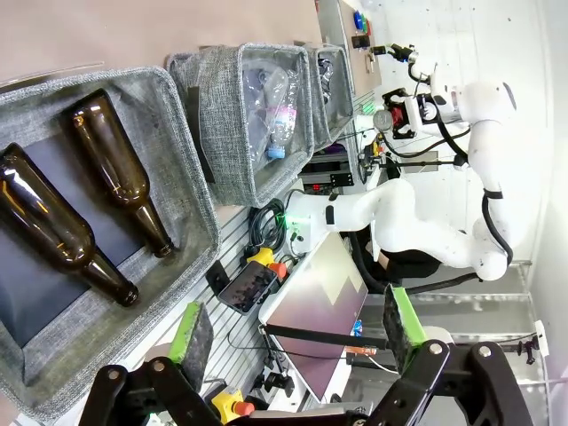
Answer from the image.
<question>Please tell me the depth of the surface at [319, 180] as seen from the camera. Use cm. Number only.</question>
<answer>228.4</answer>
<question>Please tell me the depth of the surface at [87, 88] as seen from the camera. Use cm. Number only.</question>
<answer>25.4</answer>
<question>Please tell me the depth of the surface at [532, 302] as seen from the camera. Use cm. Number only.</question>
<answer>312.2</answer>
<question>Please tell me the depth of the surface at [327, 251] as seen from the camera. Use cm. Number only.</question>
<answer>120.5</answer>
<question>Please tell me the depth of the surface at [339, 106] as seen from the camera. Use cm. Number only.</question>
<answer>93.7</answer>
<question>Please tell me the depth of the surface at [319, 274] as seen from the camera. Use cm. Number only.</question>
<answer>110.9</answer>
